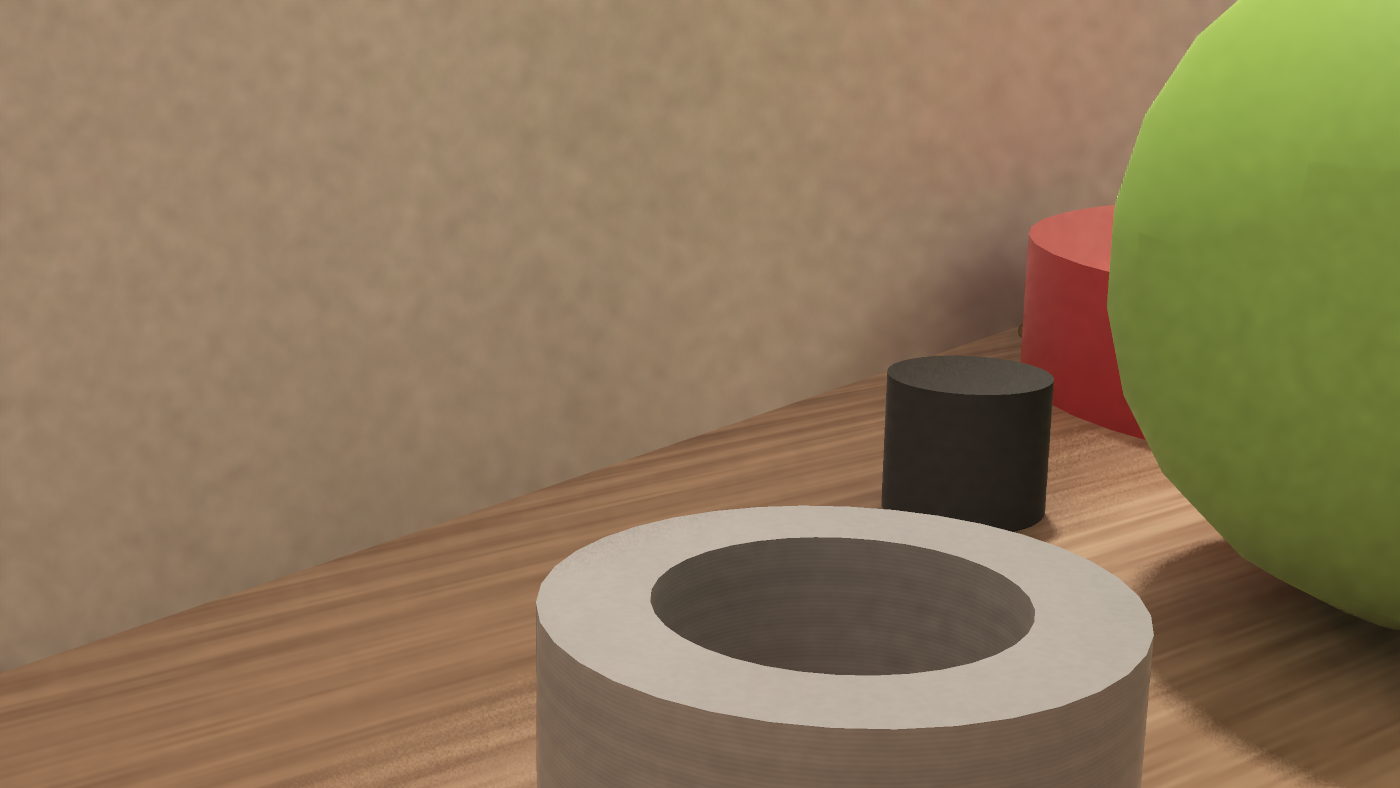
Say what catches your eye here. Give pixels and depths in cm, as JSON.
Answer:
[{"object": "cap", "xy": [968, 439], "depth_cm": 22.5}]

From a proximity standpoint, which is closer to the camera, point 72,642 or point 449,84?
point 72,642

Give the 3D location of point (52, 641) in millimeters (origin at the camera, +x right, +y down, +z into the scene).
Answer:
(-66, 25, 185)

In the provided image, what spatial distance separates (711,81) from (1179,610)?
10.3cm

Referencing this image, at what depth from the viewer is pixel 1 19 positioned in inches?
6.68

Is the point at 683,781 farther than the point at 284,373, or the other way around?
the point at 284,373

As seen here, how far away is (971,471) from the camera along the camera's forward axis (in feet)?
0.740

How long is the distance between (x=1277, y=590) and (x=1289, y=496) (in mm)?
37

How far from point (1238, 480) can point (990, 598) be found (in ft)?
0.121

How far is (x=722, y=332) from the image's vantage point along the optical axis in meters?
0.271

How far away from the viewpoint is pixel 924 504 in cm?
22.9

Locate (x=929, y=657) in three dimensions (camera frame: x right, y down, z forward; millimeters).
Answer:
(21, 24, 167)

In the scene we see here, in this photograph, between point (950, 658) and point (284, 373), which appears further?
point (284, 373)

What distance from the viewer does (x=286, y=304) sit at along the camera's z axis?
20.3 cm

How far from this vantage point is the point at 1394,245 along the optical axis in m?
0.162

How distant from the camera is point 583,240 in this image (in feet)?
0.794

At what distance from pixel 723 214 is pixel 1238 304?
0.347 ft

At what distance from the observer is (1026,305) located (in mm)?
307
